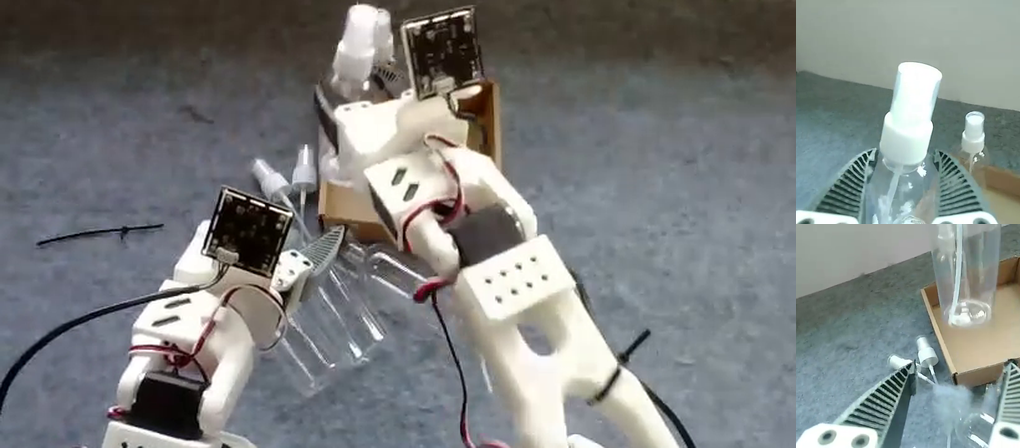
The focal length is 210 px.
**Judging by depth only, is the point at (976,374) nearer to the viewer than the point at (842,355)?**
Yes

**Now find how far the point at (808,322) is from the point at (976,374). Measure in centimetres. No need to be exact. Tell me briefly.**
About 31 cm apart.

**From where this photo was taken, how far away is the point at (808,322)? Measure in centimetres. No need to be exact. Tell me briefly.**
It's 39 cm away.

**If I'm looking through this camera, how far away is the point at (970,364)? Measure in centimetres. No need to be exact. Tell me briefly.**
About 25 cm from the camera.

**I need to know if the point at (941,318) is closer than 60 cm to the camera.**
Yes

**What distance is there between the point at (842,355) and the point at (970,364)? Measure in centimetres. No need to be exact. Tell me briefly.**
18 cm or so.

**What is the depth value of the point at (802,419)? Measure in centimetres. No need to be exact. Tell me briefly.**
27 cm.

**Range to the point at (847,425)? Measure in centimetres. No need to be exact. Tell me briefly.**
The camera is 9 cm from the point at (847,425).

